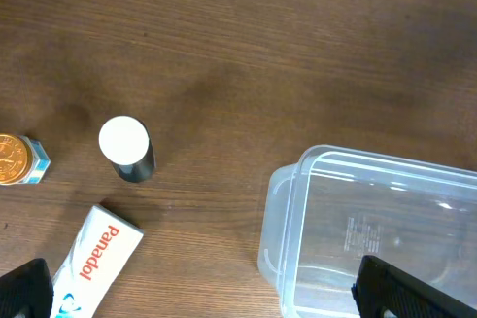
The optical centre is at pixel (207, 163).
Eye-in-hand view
(1) Give the coordinates of the gold-lidded jar relative to where the fingertips meet when the gripper is closed, in cm, camera axes x forward, y left, z up.
Solution: (14.6, 15.6, 3.8)
